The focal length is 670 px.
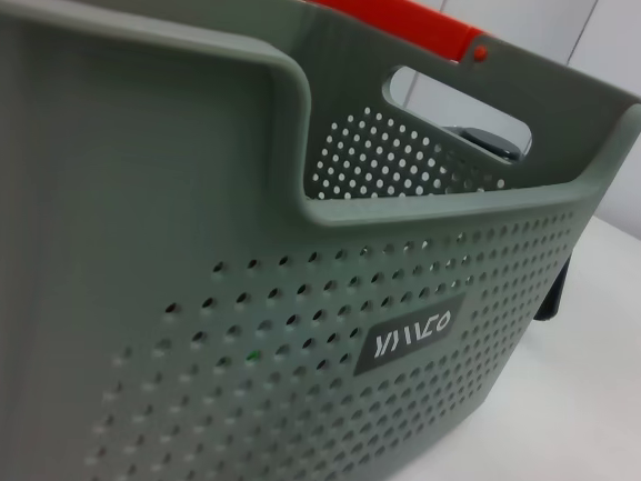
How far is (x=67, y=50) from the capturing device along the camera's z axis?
0.109 m

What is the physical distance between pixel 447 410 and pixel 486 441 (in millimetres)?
69

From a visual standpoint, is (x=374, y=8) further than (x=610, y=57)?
No

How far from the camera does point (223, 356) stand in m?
0.177

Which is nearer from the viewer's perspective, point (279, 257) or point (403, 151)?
point (279, 257)

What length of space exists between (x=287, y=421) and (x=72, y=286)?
10.0cm

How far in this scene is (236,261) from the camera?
6.34 inches

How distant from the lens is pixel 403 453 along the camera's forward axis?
0.310 meters

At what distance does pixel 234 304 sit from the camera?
0.169m

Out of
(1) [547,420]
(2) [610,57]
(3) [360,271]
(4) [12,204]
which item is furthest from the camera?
(2) [610,57]

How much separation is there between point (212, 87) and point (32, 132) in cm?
3.3

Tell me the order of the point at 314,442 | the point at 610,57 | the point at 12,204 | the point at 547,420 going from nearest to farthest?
the point at 12,204 < the point at 314,442 < the point at 547,420 < the point at 610,57

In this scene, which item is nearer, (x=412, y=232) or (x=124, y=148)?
(x=124, y=148)

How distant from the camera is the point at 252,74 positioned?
13.1 cm

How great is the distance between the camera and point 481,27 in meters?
0.673

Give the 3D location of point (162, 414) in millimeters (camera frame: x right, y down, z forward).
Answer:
(-40, 45, 174)

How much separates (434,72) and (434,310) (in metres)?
0.229

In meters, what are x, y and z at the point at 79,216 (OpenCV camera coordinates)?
(-0.045, -0.005, 0.128)

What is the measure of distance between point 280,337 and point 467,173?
0.266 m

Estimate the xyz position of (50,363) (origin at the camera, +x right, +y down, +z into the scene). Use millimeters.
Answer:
(-56, 26, 142)

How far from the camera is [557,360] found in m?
0.488

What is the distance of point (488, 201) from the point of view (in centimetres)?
22.3

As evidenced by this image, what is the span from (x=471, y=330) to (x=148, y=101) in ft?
0.661
